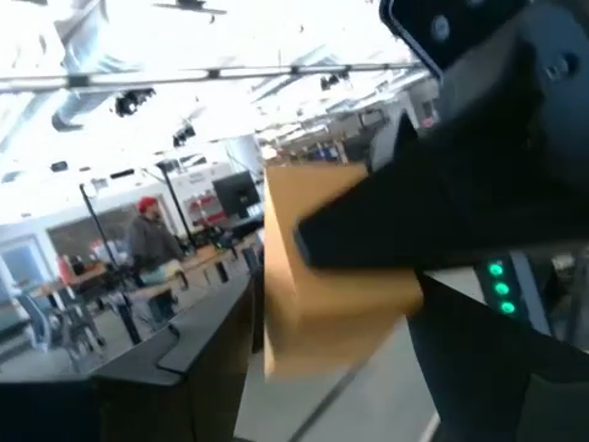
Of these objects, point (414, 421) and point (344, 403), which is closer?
point (414, 421)

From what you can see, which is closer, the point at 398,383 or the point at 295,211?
the point at 295,211

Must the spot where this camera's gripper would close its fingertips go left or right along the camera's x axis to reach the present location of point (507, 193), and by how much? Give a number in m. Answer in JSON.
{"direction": "right", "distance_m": 0.035}

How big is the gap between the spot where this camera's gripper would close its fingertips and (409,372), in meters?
2.431

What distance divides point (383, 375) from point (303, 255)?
253.0 centimetres

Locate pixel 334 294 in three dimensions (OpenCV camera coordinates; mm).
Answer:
(9, 16, 88)

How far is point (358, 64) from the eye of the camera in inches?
232.26

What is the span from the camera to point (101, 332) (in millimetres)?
3730

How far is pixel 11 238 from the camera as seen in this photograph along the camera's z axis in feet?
14.099

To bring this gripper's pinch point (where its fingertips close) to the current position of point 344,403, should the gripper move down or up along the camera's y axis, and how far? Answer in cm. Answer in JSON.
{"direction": "down", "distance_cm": 101.7}

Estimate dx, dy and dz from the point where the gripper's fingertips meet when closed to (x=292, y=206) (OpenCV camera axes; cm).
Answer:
(-1.2, -2.3, -1.0)

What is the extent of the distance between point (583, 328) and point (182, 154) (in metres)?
4.581

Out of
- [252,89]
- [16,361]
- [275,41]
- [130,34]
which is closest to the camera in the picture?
[130,34]

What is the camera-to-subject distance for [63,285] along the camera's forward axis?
3.699 metres

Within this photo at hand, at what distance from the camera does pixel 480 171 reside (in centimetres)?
8.6

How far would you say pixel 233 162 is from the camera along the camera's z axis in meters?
5.341

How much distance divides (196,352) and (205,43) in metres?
4.572

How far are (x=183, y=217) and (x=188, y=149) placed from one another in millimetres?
970

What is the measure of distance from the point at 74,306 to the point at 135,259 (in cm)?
67.6

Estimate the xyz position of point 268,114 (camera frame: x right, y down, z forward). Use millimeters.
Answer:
(-368, -1485, 5581)

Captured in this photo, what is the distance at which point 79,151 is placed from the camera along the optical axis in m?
4.731

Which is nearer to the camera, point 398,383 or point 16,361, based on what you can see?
point 398,383

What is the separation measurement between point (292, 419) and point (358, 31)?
4962 mm

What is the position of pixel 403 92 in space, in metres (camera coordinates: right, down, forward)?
(1.636, -1.930, 5.967)

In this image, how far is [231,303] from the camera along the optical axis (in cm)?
8.6

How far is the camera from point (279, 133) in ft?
18.304

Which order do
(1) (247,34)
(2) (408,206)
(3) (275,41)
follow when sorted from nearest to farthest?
(2) (408,206)
(1) (247,34)
(3) (275,41)
